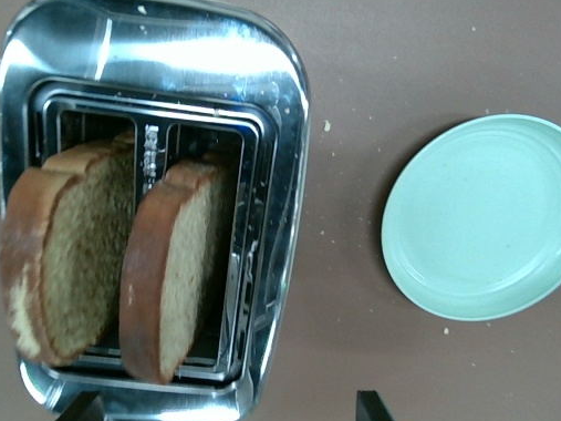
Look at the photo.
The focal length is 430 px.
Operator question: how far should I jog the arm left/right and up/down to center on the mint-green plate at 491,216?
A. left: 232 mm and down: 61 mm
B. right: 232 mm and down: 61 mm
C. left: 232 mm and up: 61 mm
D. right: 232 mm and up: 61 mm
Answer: D
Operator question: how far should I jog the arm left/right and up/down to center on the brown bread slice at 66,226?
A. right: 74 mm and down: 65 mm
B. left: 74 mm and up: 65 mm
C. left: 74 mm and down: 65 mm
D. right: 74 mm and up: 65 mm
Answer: B
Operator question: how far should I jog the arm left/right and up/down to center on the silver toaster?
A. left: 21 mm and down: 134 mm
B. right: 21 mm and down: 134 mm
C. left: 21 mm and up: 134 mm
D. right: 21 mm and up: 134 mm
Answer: C
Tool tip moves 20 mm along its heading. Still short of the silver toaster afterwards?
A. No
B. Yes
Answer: B
